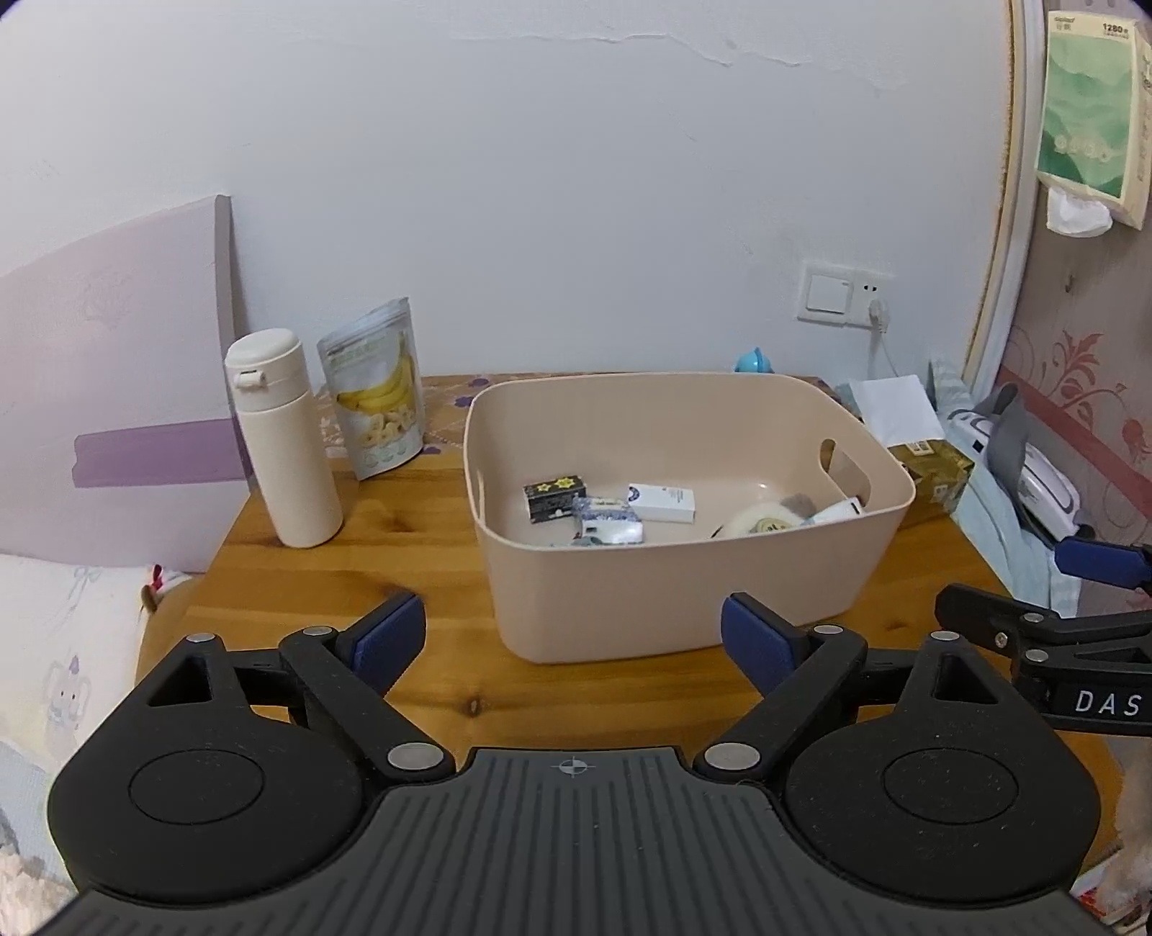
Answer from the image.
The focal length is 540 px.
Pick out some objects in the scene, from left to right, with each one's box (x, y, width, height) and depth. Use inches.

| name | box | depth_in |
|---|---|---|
| white thermos bottle | [225, 328, 118, 220] | 13.2 |
| banana snack pouch | [318, 297, 107, 183] | 18.7 |
| beige plastic bin | [464, 373, 450, 290] | 18.9 |
| small black box | [524, 474, 62, 49] | 17.7 |
| small white box | [627, 484, 68, 39] | 18.1 |
| blue toy figure | [734, 346, 39, 27] | 25.2 |
| white wall socket | [845, 270, 48, 58] | 27.3 |
| gold tissue pack | [888, 439, 86, 89] | 17.1 |
| light blue cloth | [931, 359, 150, 258] | 19.0 |

